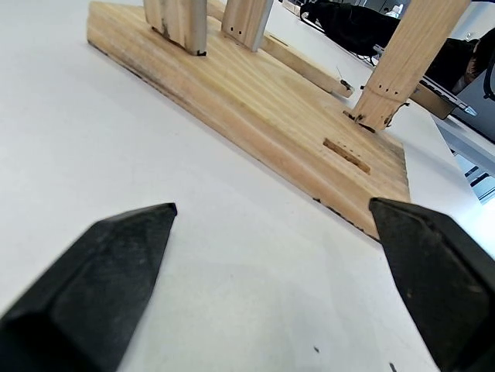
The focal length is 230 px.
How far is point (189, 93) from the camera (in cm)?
16.7
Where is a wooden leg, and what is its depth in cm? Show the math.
Pixel: (428, 22)
Edges: (387, 45), (426, 69)
Apparent span = √((426 − 387)² + (69 − 45)²) = 46 px
Actual span ≈ 4.3 cm
Depth = focal length × actual span ÷ apparent span = 230 × 4.3 ÷ 46 = 21.5 cm
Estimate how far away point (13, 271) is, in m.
0.08
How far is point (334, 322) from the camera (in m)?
0.11
